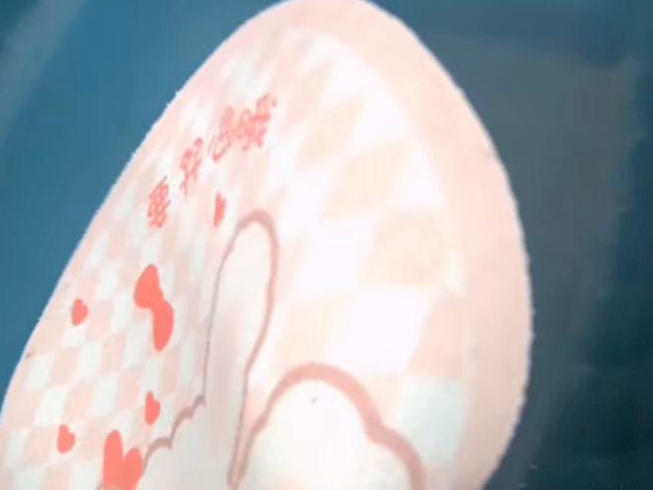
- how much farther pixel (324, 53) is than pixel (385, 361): 3 centimetres
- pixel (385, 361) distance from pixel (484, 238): 2 centimetres
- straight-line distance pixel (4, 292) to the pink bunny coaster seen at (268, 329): 15 centimetres
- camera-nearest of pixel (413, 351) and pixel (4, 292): pixel (413, 351)
